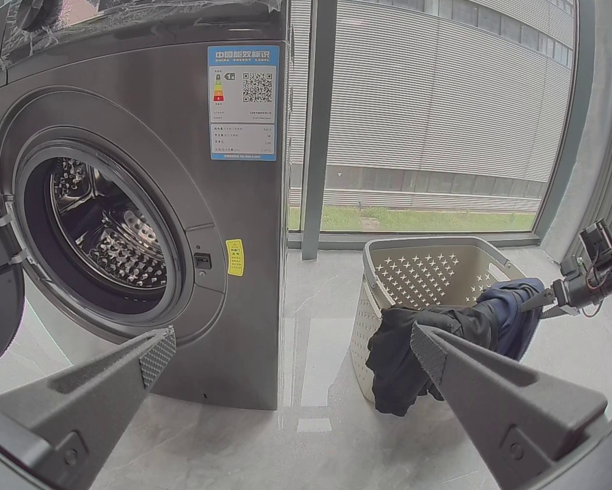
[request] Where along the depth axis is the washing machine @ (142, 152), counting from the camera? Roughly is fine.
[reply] 23 centimetres
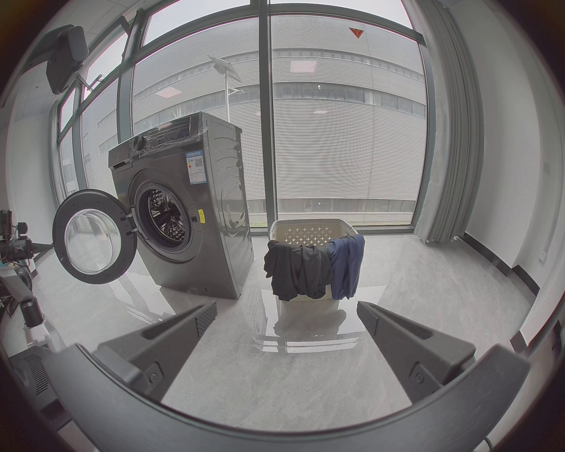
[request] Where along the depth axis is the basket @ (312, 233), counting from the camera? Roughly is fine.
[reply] 82 centimetres
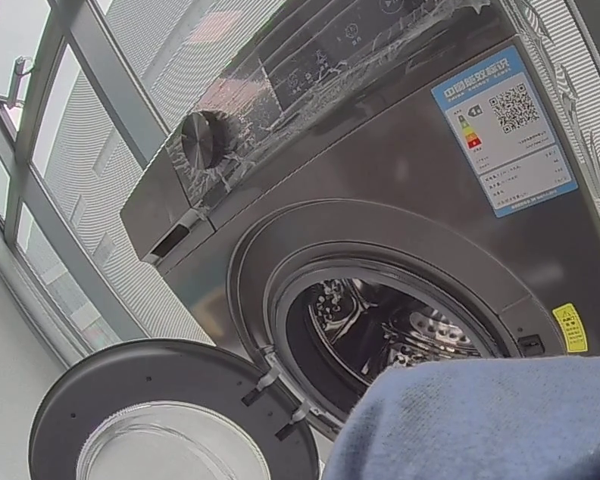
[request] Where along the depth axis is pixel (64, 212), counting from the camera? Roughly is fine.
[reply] 269 centimetres
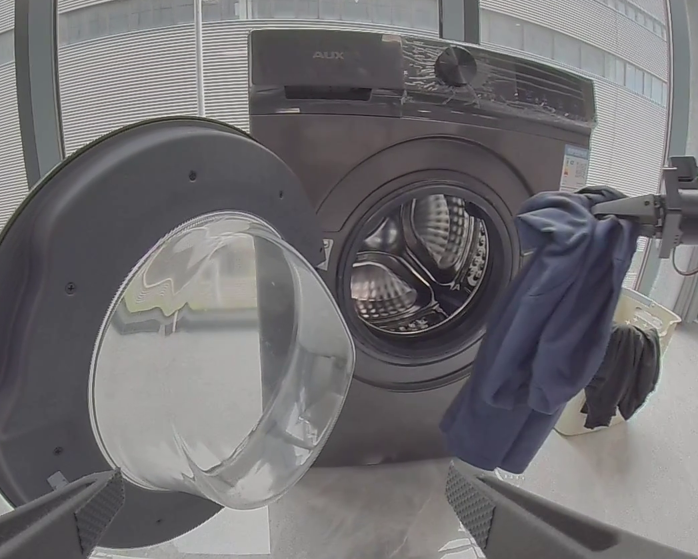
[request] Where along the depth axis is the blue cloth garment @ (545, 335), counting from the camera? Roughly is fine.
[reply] 37 centimetres
